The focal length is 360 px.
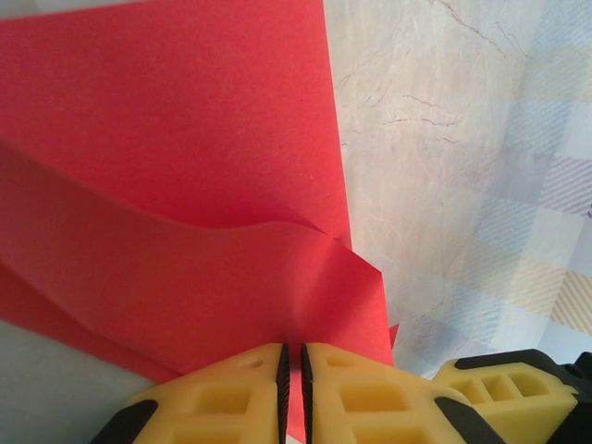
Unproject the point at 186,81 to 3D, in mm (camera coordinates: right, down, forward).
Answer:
(-17, -24, 60)

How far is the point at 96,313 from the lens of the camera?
0.197 ft

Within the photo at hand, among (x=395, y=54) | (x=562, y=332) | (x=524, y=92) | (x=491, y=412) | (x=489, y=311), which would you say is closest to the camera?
(x=395, y=54)

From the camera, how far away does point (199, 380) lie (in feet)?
0.228

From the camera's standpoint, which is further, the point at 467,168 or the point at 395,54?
the point at 467,168

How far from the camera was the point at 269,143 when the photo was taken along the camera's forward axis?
75 mm

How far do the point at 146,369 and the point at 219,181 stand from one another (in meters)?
0.038

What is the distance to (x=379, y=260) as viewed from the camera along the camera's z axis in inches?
4.66

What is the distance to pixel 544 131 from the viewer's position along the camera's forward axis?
21.8 cm

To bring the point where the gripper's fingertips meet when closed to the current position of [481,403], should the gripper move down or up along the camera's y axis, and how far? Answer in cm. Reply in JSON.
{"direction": "down", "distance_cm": 3.0}

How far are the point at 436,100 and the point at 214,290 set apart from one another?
0.091m

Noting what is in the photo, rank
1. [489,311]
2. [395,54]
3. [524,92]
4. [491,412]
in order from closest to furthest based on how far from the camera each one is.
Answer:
[395,54] → [491,412] → [524,92] → [489,311]

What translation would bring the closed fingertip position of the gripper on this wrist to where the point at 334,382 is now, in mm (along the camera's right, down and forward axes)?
(7, -5, -25)

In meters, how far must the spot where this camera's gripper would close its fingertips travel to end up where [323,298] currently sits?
0.018

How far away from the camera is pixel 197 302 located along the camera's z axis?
0.075 metres

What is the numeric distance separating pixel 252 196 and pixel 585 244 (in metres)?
0.649

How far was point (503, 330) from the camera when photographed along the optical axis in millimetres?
307

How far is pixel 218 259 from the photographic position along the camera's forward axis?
76 millimetres

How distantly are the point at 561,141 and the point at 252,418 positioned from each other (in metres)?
0.299

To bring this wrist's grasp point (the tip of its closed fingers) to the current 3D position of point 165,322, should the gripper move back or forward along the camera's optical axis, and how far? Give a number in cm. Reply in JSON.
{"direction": "back", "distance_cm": 2.3}

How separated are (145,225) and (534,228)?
305 mm

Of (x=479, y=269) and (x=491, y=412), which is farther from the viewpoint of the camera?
(x=479, y=269)

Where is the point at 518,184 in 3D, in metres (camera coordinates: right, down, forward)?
(0.134, -0.023, 0.211)

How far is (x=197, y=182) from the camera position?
6.8cm

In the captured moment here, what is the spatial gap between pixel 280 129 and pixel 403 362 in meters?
0.128

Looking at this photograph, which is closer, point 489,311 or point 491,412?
point 491,412

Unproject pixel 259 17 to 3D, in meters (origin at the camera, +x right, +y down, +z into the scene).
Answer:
(-0.006, -0.037, 0.064)
